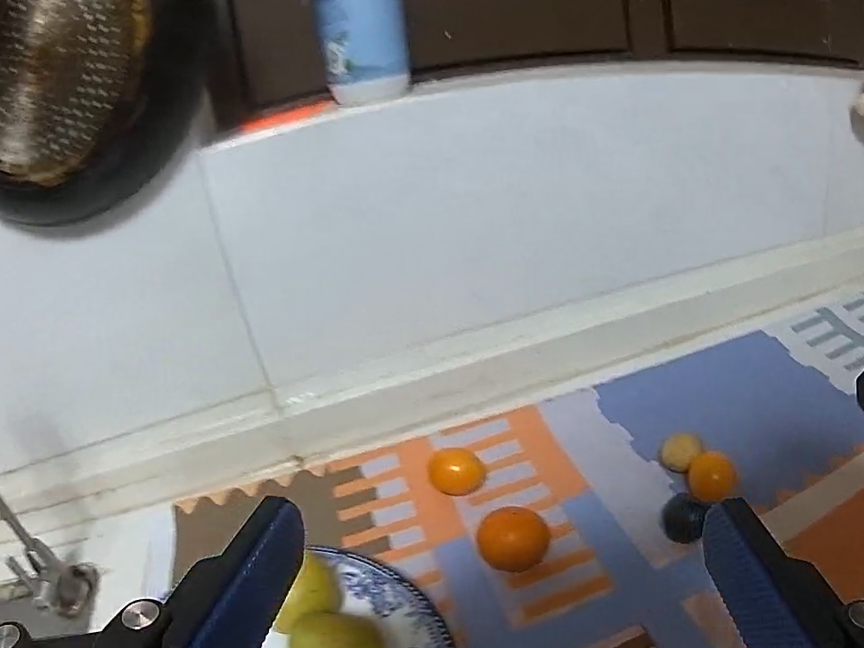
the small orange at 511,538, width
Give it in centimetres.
Something like 4.1 cm.
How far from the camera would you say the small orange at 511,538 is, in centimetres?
Somewhere near 28.7 cm.
